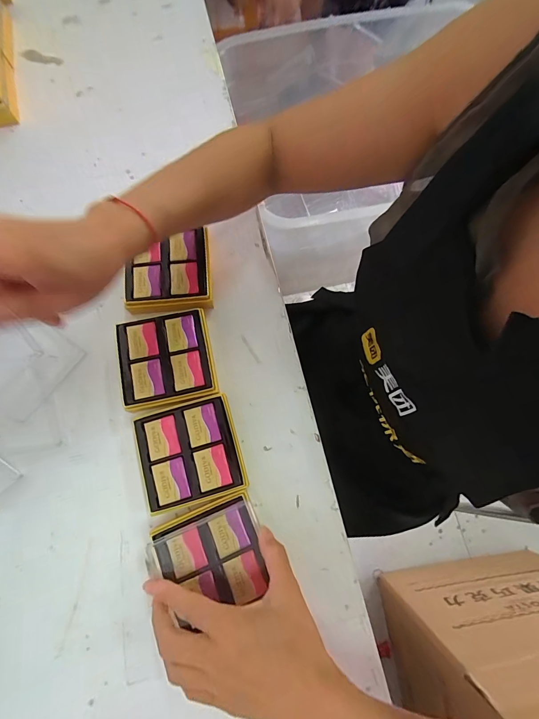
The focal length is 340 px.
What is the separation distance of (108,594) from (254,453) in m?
0.194

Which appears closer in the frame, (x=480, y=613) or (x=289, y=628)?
(x=289, y=628)

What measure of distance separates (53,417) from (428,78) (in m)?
0.471

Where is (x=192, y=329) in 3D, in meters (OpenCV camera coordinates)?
(-0.085, -0.034, 0.369)

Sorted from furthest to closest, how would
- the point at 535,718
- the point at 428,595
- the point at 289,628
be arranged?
the point at 428,595
the point at 535,718
the point at 289,628

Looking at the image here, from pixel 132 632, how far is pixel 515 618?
808mm

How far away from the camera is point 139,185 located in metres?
0.274

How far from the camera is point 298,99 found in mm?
754

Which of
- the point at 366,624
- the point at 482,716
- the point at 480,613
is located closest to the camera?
the point at 366,624

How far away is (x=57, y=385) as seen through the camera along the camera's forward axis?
1.229ft

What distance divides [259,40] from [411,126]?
0.562 metres

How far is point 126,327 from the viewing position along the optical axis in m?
0.367

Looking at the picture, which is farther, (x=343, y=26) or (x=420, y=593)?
(x=420, y=593)

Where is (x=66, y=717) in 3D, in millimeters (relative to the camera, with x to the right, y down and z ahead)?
(-183, 323, 302)

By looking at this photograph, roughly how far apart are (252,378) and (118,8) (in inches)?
26.29

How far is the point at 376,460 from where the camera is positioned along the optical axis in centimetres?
49.5

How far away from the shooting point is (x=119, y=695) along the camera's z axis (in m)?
0.307

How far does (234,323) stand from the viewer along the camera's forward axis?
404mm

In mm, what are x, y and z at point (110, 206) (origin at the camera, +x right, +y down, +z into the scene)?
(-123, -119, 261)

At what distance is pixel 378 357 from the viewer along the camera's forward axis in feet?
1.064

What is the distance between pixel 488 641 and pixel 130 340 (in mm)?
848

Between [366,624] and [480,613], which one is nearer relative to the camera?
[366,624]

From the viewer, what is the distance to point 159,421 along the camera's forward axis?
13.46 inches
